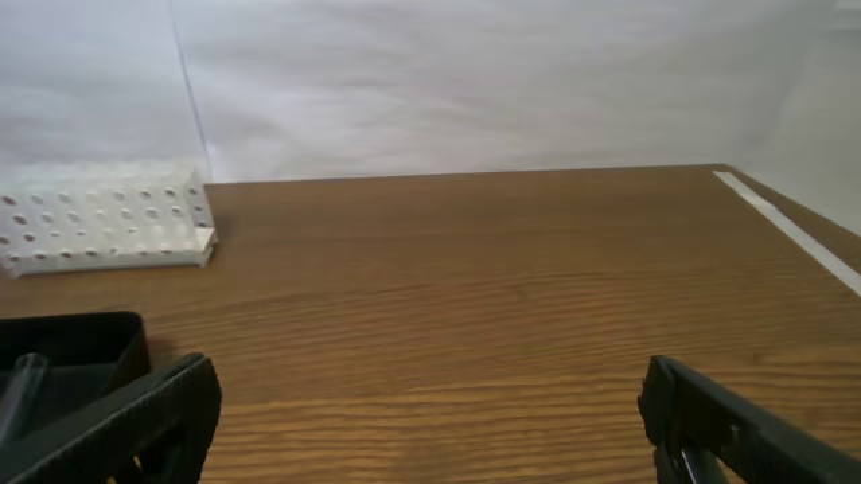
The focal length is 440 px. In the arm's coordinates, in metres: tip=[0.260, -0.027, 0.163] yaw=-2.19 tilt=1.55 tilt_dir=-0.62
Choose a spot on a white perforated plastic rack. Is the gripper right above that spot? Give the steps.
White perforated plastic rack: pixel (106, 222)
Spot straight below the gripper: below the image
Error right in the image ≈ -0.309 m
Error up in the image ≈ 0.293 m
Image right, in the arm's axes = (cos(yaw), sin(yaw)) = (cos(-2.19), sin(-2.19)) = (-0.580, -0.814)
Image up, in the arm's axes = (-sin(yaw), cos(yaw)) = (0.814, -0.580)
Move = error right · image right + error up · image up = -0.309 · (-0.580, -0.814) + 0.293 · (0.814, -0.580) = (0.418, 0.082) m
Goal = tip + move = (0.260, -0.027) + (0.418, 0.082) = (0.678, 0.055) m
Length of the move = √(0.418² + 0.082²) = 0.426 m
Lined up (within 0.02 m)? 0.426 ≥ 0.02, so no
